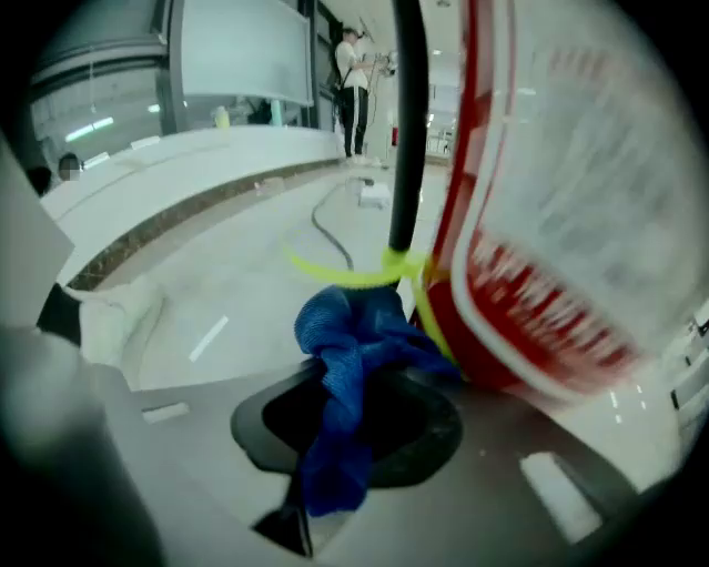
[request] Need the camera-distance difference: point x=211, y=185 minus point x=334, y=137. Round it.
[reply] Around -91 centimetres.
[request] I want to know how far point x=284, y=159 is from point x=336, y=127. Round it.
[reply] Around 132 centimetres.
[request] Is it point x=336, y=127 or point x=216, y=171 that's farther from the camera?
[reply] Point x=336, y=127.
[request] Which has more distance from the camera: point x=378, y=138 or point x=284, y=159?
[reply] Point x=378, y=138.
